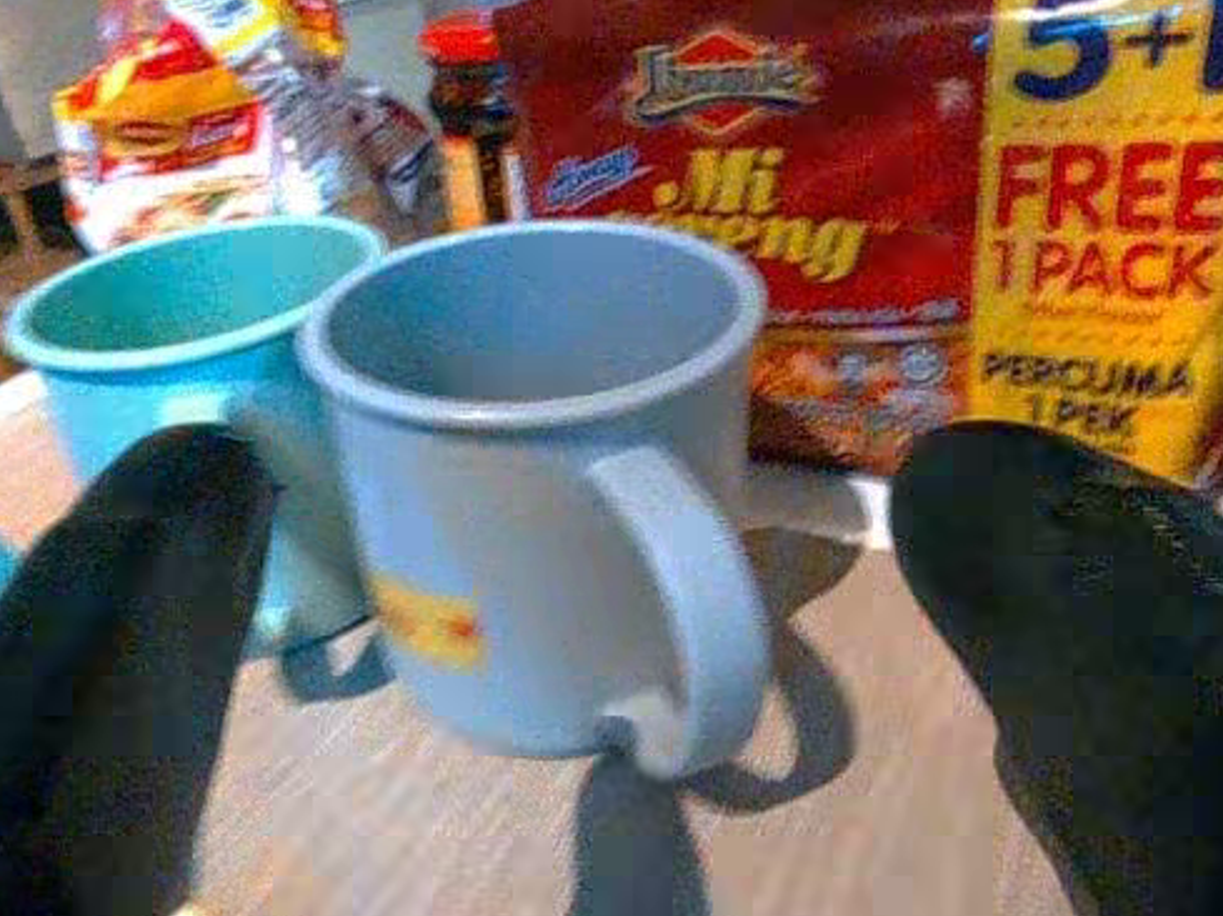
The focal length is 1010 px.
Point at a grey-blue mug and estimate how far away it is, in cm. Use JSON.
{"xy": [548, 479], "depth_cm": 15.2}
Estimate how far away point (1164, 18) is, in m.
0.181
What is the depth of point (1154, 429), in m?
0.210
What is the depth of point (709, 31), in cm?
22.9
